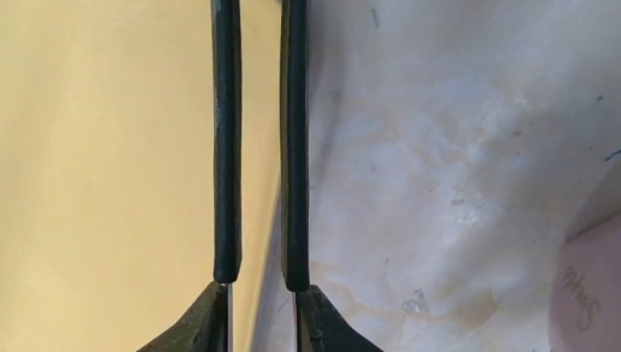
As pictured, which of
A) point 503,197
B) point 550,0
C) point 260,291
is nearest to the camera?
point 550,0

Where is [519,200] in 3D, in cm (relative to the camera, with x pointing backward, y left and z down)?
(-20.5, -8.1, 1.0)

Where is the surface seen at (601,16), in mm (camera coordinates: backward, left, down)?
(-183, -97, -53)

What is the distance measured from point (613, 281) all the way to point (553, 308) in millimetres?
35

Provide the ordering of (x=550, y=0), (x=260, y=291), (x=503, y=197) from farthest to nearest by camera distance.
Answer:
1. (x=260, y=291)
2. (x=503, y=197)
3. (x=550, y=0)

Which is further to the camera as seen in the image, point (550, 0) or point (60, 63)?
point (60, 63)

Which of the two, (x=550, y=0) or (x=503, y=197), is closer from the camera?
(x=550, y=0)

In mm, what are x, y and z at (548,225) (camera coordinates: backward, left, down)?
(-206, -93, 20)

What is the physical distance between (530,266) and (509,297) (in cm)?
1.6

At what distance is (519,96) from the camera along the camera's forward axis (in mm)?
195

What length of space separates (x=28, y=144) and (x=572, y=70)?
0.219 m

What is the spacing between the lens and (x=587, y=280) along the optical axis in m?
0.164

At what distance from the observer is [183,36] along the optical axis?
19.9cm

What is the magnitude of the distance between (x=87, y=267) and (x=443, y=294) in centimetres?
16.3

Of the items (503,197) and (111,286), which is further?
(111,286)

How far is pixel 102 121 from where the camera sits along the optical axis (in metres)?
0.214

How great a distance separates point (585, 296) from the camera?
16.0 centimetres

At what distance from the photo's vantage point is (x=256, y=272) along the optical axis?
22.3 centimetres

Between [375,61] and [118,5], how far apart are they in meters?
0.100

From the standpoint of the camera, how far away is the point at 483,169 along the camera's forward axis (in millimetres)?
204

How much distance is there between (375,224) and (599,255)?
0.082m

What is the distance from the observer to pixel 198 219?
221 mm

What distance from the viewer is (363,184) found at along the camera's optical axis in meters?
0.213
